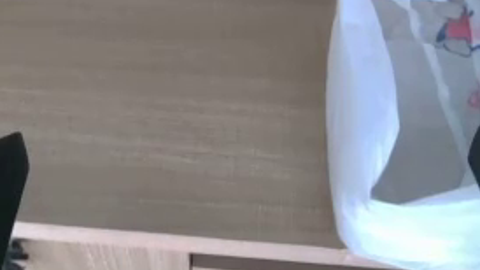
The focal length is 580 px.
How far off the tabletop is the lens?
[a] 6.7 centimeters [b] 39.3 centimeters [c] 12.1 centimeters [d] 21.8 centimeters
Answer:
b
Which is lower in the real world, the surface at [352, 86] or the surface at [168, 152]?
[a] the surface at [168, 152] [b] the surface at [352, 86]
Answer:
a
